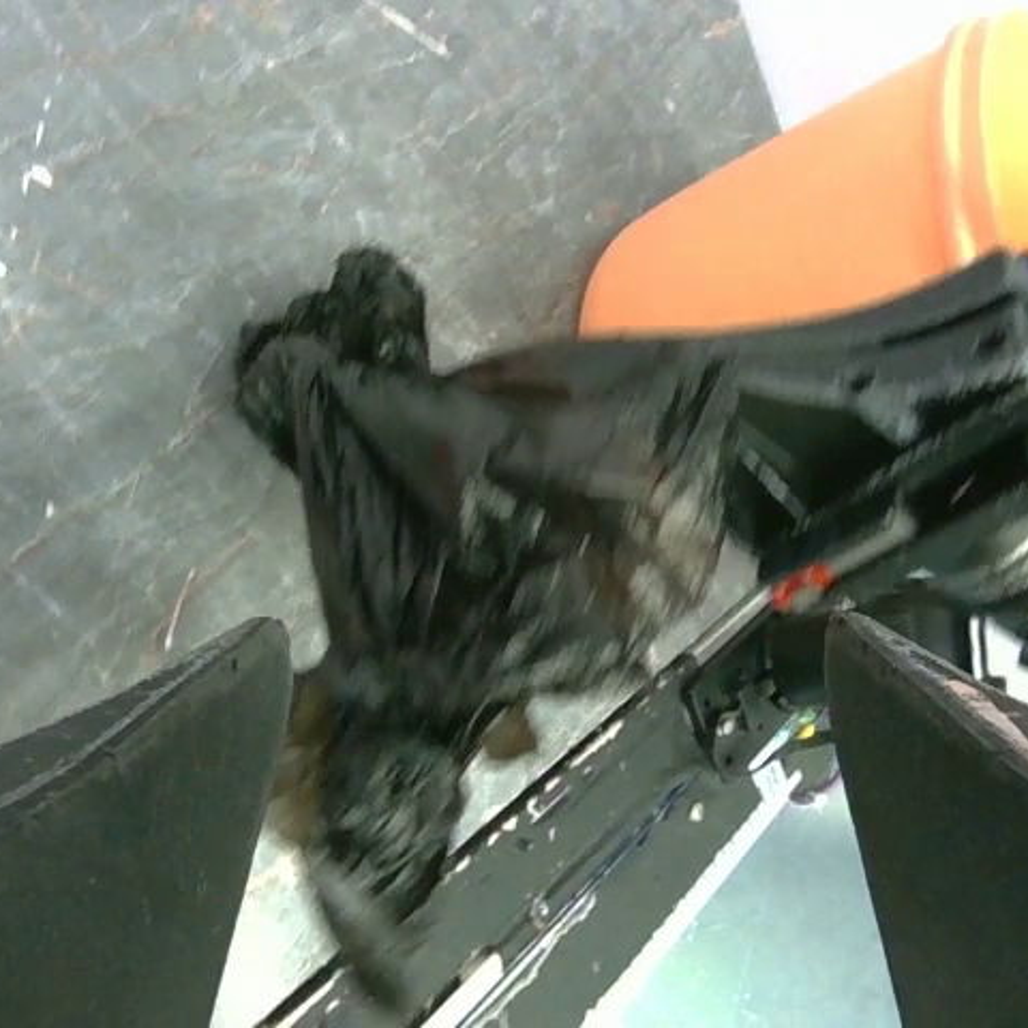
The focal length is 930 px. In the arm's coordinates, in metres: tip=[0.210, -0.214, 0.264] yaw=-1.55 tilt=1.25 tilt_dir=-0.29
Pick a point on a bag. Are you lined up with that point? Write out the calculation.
Bag: pixel (457, 504)
Spot straight below the gripper: (84, 697)
Offset right in the picture ≈ 0.027 m
Offset up in the picture ≈ 0.038 m
Picture right, in the arm's axes = (cos(yaw), sin(yaw)) = (cos(-1.55), sin(-1.55)) = (0.021, -1.000)
Picture up, in the arm's axes = (-sin(yaw), cos(yaw)) = (1.000, 0.021)
Move = offset right × picture right + offset up × picture up = 0.027 × (0.021, -1.000) + 0.038 × (1.000, 0.021) = (0.039, -0.026) m
New position = tip + move = (0.210, -0.214) + (0.039, -0.026) = (0.249, -0.240) m
Distance to move = √(0.039² + (-0.026)²) = 0.047 m
Lined up (within 0.02 m)? 0.047 ≥ 0.02, so no
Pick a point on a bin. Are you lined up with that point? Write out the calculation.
Bin: pixel (840, 215)
Spot straight below the gripper: (84, 697)
Offset right in the picture ≈ 0.234 m
Offset up in the picture ≈ 0.206 m
Picture right, in the arm's axes = (cos(yaw), sin(yaw)) = (cos(-1.55), sin(-1.55)) = (0.021, -1.000)
Picture up, in the arm's axes = (-sin(yaw), cos(yaw)) = (1.000, 0.021)
Move = offset right × picture right + offset up × picture up = 0.234 × (0.021, -1.000) + 0.206 × (1.000, 0.021) = (0.211, -0.230) m
New position = tip + move = (0.210, -0.214) + (0.211, -0.230) = (0.421, -0.444) m
Distance to move = √(0.211² + (-0.230)²) = 0.312 m
Lined up (within 0.02 m)? 0.312 ≥ 0.02, so no
